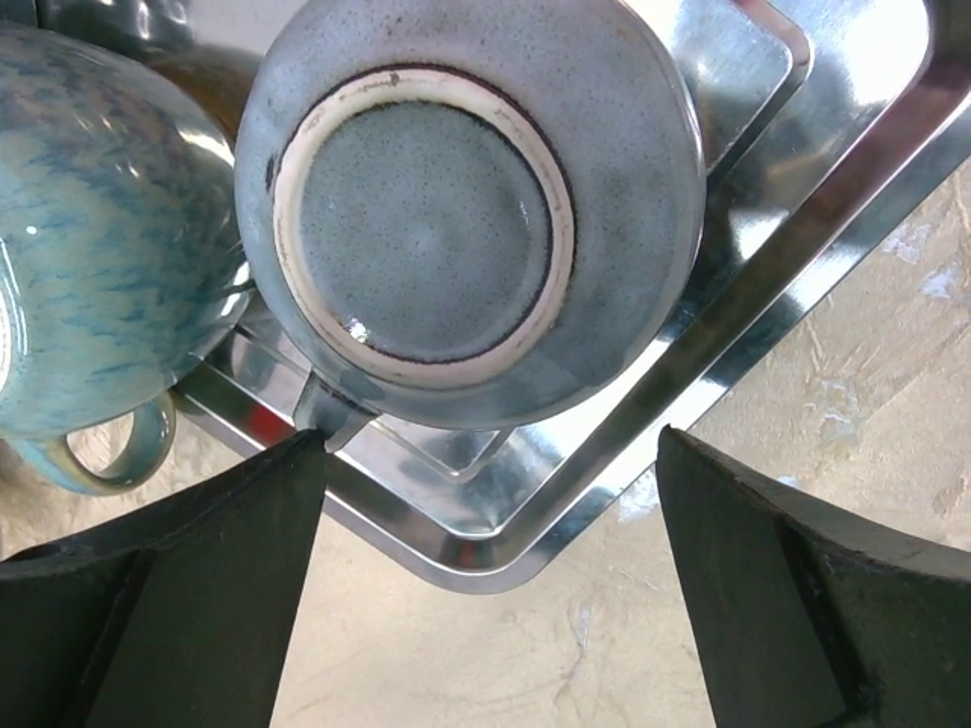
If a loop walks image rows from top to bottom, which of the handle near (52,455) or the mug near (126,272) does it hit last?
a. the mug
b. the handle
Answer:
b. the handle
If a gradient fades the image to black at its top edge, which of the handle or the mug would be dimmed more?
a. the mug
b. the handle
Answer:
a. the mug
Say the handle is blown rightward. Does it drift toward the middle or the edge of the image?
a. the middle
b. the edge
Answer:
a. the middle
